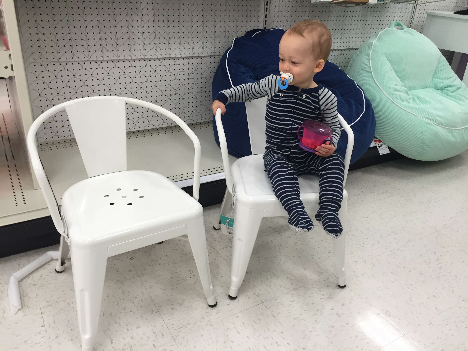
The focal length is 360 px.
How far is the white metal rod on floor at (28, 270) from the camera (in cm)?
136.2
